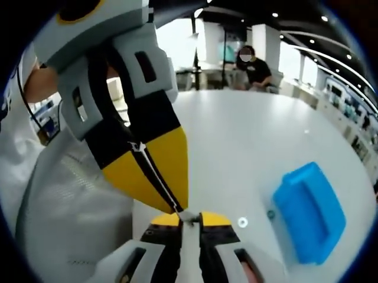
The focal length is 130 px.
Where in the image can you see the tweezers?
[157,178]

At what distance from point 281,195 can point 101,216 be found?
30.9cm

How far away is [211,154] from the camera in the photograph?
26.6 cm

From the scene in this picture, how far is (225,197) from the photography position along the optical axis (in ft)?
0.625

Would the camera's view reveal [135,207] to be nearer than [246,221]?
No

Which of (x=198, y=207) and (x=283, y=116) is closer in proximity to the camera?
(x=198, y=207)

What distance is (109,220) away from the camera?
0.154 metres

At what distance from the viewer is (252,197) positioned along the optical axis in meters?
0.185

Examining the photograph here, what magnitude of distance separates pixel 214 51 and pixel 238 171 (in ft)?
14.050

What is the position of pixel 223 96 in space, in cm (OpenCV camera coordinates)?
(16.0, -26.1, 55.4)

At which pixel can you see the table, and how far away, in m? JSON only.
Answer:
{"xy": [236, 147], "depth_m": 0.280}

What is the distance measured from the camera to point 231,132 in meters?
0.324

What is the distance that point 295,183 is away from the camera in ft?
0.543

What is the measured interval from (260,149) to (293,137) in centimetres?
16.7

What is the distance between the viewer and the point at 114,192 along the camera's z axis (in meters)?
0.198

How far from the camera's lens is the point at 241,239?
0.445 ft

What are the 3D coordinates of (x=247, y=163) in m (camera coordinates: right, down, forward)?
(0.120, 0.029, 0.243)

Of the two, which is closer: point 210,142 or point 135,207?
point 135,207

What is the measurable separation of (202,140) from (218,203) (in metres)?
0.159
